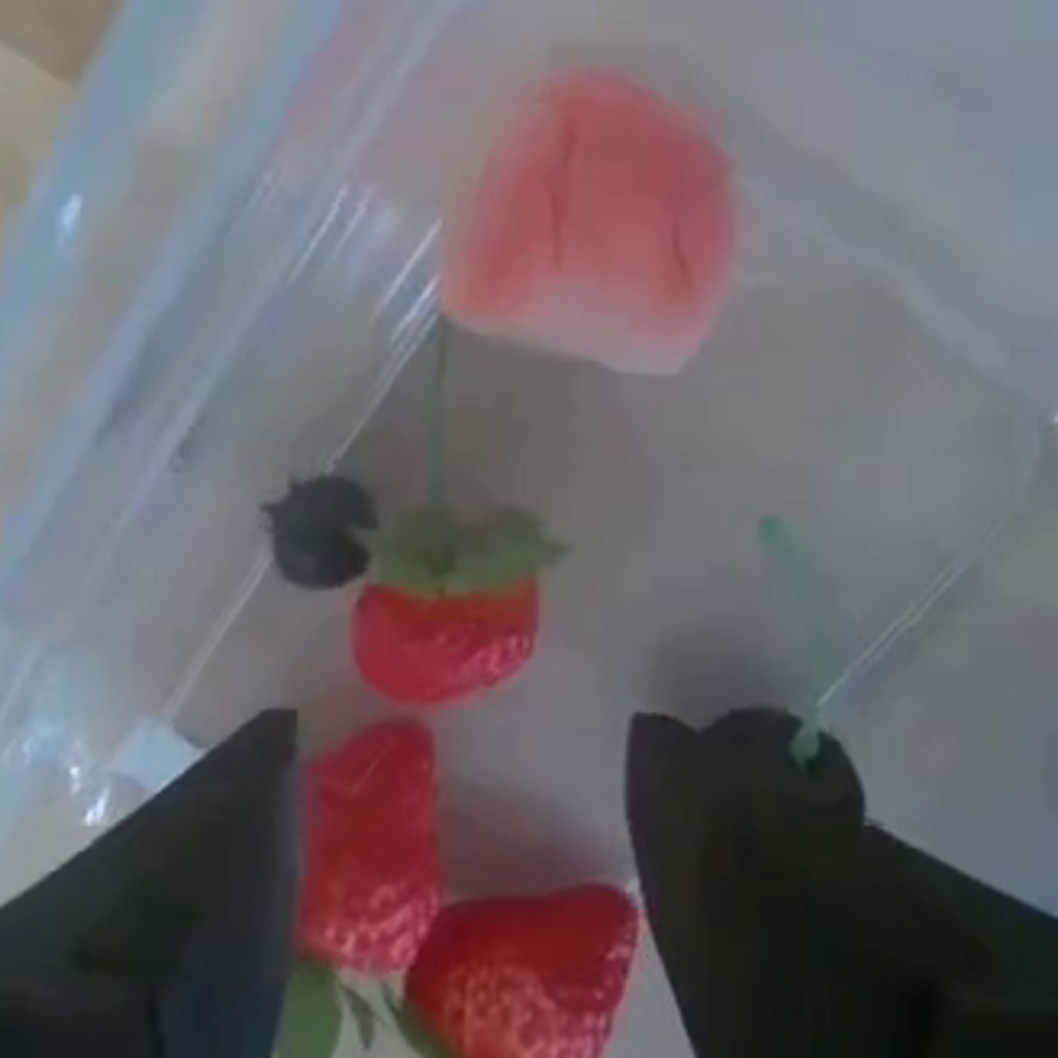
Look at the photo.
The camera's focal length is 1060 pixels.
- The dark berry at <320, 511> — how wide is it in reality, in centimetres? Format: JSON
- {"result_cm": 1.5}
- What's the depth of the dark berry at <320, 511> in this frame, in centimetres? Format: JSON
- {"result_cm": 14.7}
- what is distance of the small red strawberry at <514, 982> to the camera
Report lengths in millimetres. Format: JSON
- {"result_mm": 148}
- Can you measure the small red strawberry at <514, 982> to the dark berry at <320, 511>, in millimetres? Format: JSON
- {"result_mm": 71}
